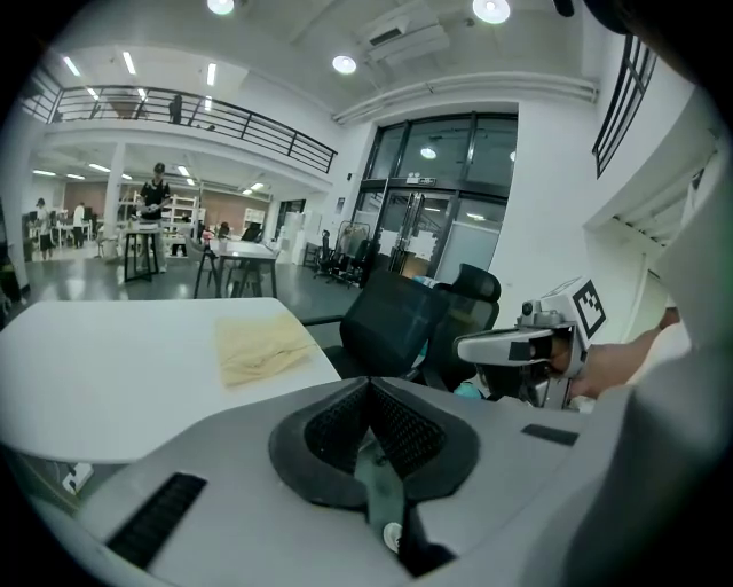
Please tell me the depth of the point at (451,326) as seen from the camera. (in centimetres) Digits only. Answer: 86
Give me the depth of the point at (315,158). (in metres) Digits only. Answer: 4.23
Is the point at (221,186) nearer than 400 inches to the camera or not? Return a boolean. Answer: true
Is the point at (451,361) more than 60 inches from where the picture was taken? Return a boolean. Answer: false
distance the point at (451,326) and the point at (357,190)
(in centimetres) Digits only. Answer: 460
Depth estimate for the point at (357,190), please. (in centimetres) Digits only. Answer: 431
